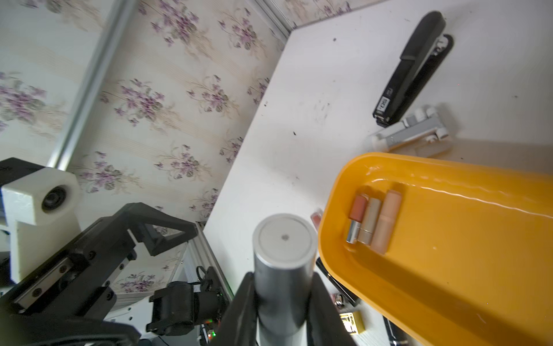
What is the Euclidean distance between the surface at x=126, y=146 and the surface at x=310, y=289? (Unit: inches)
approx. 25.5in

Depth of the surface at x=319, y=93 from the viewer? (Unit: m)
approx. 0.463m

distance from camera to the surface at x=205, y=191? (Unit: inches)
approx. 28.1in

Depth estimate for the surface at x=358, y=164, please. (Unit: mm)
approx. 279mm

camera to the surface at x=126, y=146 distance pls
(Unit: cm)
approx. 54.3cm

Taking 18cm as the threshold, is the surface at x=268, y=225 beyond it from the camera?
no

